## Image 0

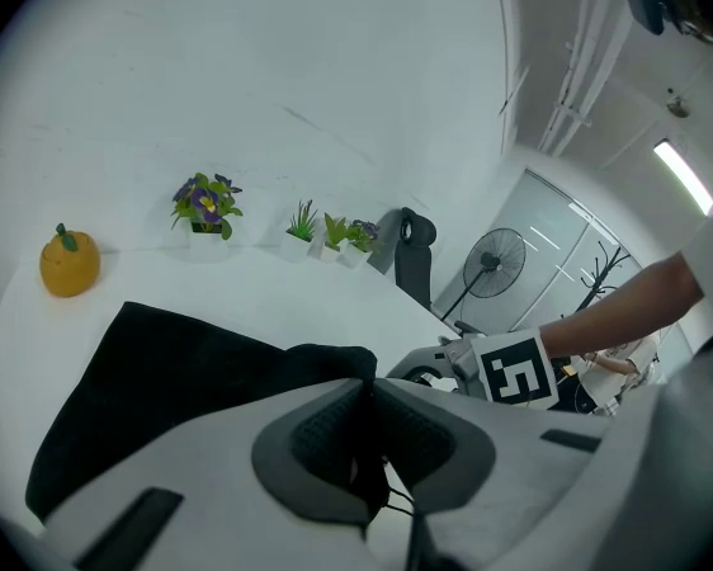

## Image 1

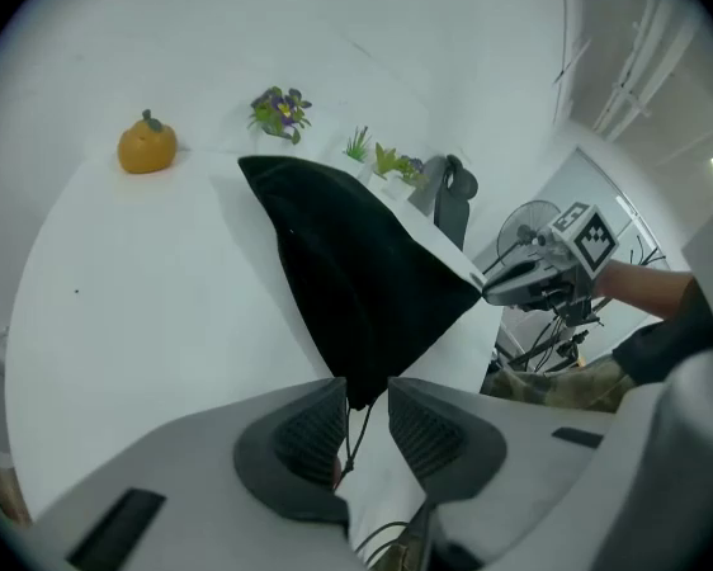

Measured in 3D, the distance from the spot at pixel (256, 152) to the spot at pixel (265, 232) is 9.5 in.
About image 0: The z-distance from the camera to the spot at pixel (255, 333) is 10.5 in.
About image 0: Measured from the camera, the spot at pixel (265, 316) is 11.9 in away.
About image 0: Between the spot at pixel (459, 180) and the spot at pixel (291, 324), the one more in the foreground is the spot at pixel (291, 324).
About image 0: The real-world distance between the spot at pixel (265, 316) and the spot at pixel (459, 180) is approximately 57.6 in.
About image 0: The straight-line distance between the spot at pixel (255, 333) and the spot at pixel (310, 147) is 15.7 in.
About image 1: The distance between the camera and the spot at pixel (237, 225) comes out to 8.6 in.
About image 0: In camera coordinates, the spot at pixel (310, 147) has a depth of 14.8 in.
